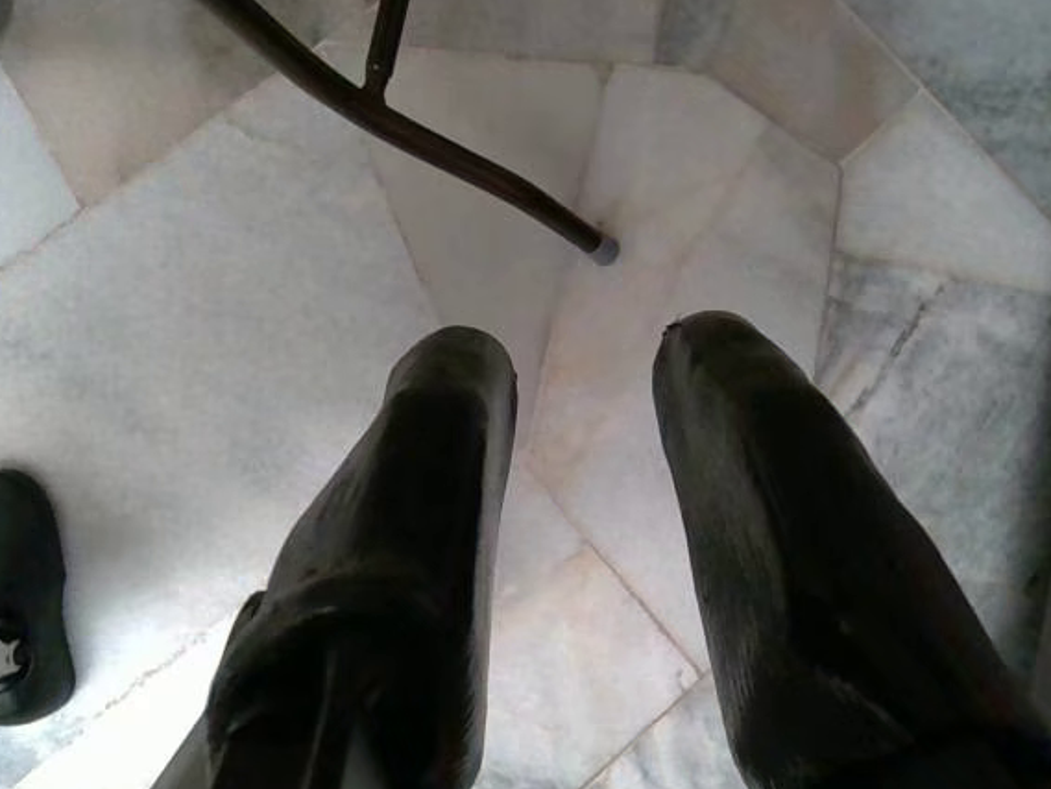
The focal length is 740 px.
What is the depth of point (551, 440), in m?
0.65
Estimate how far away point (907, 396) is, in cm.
69.1
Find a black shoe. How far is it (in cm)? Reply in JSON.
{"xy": [10, 597], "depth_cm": 54.6}
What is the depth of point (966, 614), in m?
0.09
